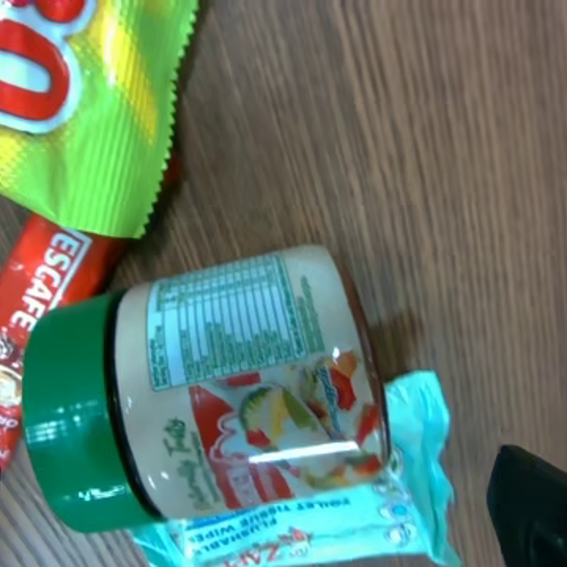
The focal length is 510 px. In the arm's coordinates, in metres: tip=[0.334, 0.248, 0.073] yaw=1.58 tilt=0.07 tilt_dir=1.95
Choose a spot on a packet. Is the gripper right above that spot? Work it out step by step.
Packet: at (380, 518)
Spot straight below the gripper: (237, 396)
Gap right in the picture ≈ 0.052 m
Gap up in the picture ≈ -0.078 m
Picture right, in the arm's axes = (cos(yaw), sin(yaw)) = (cos(1.58), sin(1.58)) = (-0.009, 1.000)
Picture up, in the arm's axes = (-sin(yaw), cos(yaw)) = (-1.000, -0.009)
Move = gap right · picture right + gap up · picture up = 0.052 · (-0.009, 1.000) + (-0.078) · (-1.000, -0.009) = (0.078, 0.053) m
Goal = tip + move = (0.334, 0.248) + (0.078, 0.053) = (0.412, 0.301) m
Distance to move = √(0.078² + 0.053²) = 0.094 m
Lined up (within 0.02 m)? 0.094 ≥ 0.02, so no
